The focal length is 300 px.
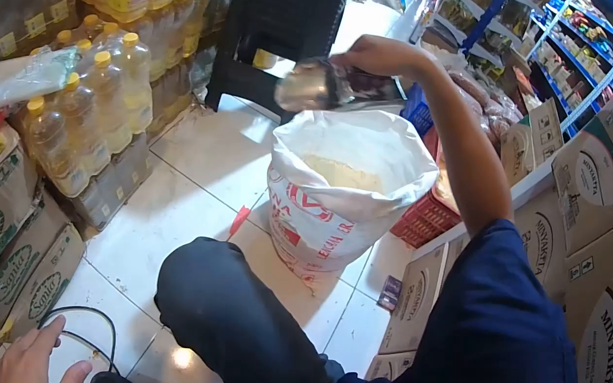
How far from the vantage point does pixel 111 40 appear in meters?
0.428

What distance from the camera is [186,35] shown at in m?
0.712

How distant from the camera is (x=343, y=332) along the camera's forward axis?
805 millimetres

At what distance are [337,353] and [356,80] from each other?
27.86 inches

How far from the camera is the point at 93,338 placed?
55.3 centimetres

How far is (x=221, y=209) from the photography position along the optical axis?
34.57 inches

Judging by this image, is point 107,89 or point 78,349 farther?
point 78,349

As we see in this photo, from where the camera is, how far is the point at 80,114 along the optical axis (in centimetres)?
39.1

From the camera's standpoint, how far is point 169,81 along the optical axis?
80.0cm

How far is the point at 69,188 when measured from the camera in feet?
1.511

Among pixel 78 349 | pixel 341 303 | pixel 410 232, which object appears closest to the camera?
pixel 78 349

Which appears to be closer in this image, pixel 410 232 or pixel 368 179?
pixel 368 179

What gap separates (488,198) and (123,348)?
82.1cm

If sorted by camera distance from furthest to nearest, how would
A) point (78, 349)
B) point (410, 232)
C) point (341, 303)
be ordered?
1. point (410, 232)
2. point (341, 303)
3. point (78, 349)

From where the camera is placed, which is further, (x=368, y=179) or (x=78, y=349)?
(x=368, y=179)

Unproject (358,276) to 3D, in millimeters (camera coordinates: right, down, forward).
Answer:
(166, 266, 916)

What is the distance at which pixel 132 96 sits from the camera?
51.3cm

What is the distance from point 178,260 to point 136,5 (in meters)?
0.484

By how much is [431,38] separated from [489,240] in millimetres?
1642

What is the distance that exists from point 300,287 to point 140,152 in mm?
576

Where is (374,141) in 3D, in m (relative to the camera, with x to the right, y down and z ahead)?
(0.185, -0.134, 0.792)

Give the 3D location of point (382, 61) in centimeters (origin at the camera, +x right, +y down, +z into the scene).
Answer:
(9.5, -15.7, 33.6)

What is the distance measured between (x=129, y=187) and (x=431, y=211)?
91.7cm
